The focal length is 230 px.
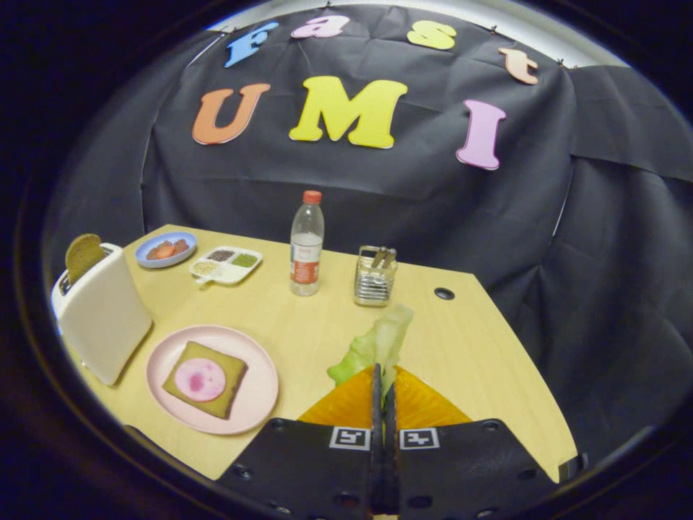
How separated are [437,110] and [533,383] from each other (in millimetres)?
906

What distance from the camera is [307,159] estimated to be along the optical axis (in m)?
0.71

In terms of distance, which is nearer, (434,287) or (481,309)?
(481,309)

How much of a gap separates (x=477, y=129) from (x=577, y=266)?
2.155 feet

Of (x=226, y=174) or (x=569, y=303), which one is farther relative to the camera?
(x=226, y=174)

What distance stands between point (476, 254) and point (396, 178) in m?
0.45

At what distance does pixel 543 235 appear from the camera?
0.65 meters

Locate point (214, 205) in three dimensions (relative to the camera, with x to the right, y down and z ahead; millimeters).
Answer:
(-523, -237, 769)

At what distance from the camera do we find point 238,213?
0.79 m

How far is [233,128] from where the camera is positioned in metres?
0.65

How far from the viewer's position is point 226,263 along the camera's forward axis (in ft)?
1.74

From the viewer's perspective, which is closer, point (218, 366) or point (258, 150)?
point (218, 366)

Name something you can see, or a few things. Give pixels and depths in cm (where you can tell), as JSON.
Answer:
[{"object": "brown bread slice", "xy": [83, 256]}, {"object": "wooden table", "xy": [473, 347], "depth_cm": 36.7}, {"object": "wire cutlery holder", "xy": [375, 276]}, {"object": "white toaster", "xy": [102, 314]}, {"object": "water bottle", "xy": [307, 245]}, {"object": "divided white dish", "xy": [226, 265], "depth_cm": 52.1}]

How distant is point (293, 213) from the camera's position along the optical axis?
0.79 metres

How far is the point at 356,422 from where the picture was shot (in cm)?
7.4

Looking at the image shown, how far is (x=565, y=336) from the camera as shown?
0.48 m

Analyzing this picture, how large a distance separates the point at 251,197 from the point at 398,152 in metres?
0.54

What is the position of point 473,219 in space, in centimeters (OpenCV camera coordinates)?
(45.1, -17.5, 74.1)
